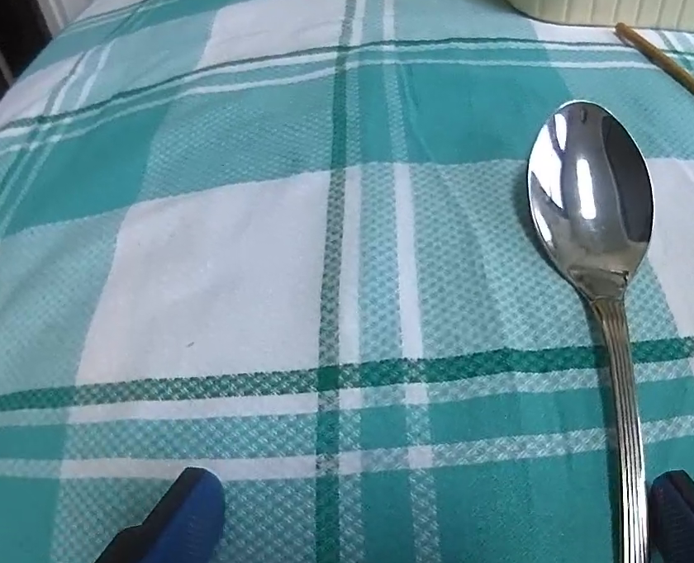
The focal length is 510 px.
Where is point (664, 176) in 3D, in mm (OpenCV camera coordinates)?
(109, -40, 152)

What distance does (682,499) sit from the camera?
0.078 m

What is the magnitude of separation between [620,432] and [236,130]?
0.564 ft

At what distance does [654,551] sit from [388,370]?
0.253 ft

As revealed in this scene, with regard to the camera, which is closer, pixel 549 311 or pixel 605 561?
pixel 605 561

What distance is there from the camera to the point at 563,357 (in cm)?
11.8

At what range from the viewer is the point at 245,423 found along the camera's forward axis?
0.120 m

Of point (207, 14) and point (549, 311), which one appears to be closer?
point (549, 311)

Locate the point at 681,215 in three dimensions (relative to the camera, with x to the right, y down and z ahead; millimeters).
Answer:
(107, -24, 140)

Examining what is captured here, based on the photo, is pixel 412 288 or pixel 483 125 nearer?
pixel 412 288

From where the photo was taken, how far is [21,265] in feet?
0.566

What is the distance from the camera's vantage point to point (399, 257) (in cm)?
14.4

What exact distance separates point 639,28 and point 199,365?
10.88 inches

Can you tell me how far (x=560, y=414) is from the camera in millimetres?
109

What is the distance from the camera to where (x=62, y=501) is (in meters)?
0.114

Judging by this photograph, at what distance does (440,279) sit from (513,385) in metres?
0.037

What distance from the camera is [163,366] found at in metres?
0.134

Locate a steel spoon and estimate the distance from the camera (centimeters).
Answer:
(610, 314), 12.0 centimeters

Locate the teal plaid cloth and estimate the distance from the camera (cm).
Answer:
[238, 297], 14.4 cm
